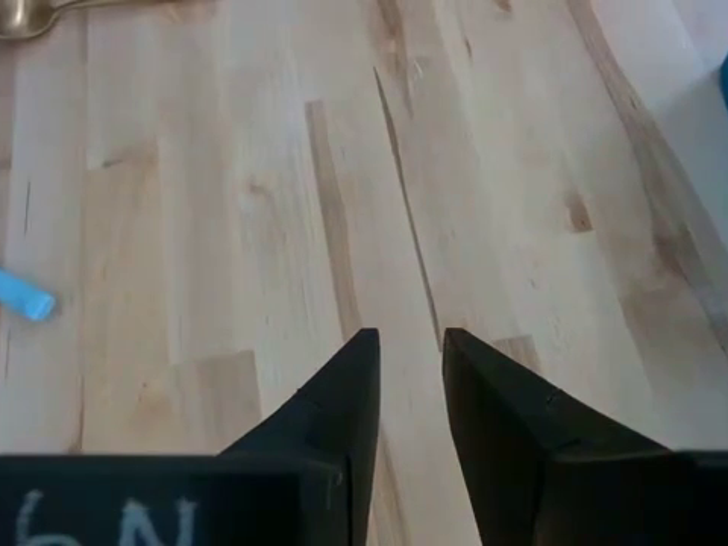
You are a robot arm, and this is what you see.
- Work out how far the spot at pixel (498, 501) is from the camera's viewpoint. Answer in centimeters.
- 7.8 cm or so.
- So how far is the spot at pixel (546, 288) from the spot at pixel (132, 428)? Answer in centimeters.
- approx 20.8 cm
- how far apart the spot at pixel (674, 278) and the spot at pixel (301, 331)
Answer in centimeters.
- roughly 17.9 cm
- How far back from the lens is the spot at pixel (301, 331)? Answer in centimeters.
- The spot at pixel (301, 331) sits about 24.2 cm away.
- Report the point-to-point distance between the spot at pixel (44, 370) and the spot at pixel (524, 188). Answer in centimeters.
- Best guess: 26.0 cm.
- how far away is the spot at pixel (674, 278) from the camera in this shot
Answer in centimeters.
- Around 22.7 cm.
